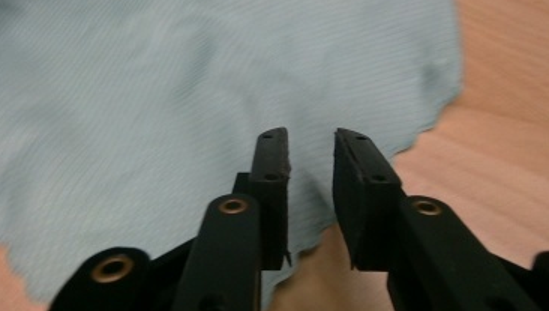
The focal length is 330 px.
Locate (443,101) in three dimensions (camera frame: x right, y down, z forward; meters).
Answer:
(0.071, -0.023, 0.134)

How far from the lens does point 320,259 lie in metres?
0.11

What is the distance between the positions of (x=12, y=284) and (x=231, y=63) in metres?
0.12

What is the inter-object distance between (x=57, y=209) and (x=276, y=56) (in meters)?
0.11

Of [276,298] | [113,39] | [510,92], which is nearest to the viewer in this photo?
[276,298]

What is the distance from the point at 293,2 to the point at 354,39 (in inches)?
1.59

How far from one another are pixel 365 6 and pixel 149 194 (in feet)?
0.45

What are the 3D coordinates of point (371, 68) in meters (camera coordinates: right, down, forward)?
(0.044, -0.039, 0.145)

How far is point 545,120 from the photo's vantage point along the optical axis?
0.13 metres

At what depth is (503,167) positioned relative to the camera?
0.12 m

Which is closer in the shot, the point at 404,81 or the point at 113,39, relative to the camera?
the point at 404,81

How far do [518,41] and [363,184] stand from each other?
0.440 ft

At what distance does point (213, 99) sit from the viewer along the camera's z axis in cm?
14.3

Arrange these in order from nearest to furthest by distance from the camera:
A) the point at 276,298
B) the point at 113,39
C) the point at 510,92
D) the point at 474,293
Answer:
1. the point at 474,293
2. the point at 276,298
3. the point at 510,92
4. the point at 113,39

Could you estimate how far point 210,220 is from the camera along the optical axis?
0.07 m

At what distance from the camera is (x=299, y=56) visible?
150 millimetres

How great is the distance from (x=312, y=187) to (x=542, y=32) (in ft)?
0.45

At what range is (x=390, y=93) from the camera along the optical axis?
13.8cm

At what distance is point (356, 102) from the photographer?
0.14 metres

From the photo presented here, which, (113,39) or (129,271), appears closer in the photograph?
(129,271)

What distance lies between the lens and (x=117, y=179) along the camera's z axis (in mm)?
129

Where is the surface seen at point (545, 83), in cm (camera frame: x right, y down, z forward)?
(11.7, -3.1, 13.5)

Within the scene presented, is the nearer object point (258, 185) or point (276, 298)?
point (258, 185)
